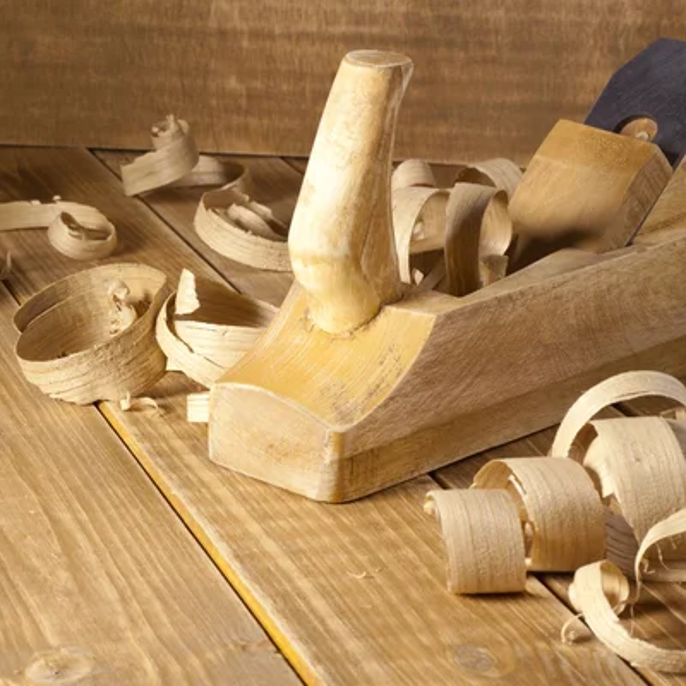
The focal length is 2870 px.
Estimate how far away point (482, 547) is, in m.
1.141
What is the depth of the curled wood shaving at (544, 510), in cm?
115.0
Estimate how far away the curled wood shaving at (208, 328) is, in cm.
129.8
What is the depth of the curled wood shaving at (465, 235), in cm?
128.4
